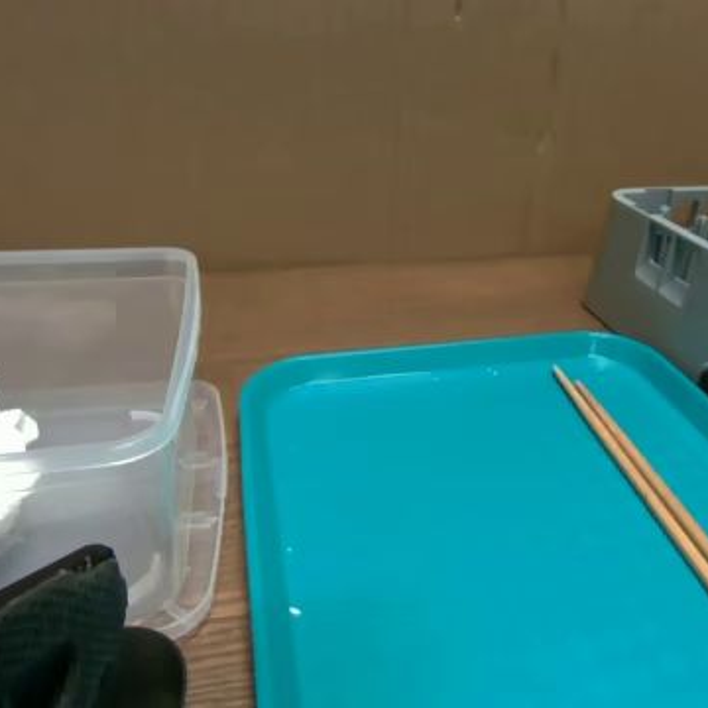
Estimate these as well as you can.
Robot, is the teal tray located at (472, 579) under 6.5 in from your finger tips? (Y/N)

N.

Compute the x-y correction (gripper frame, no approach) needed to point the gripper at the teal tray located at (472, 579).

0.8 in right / 6.2 in down.

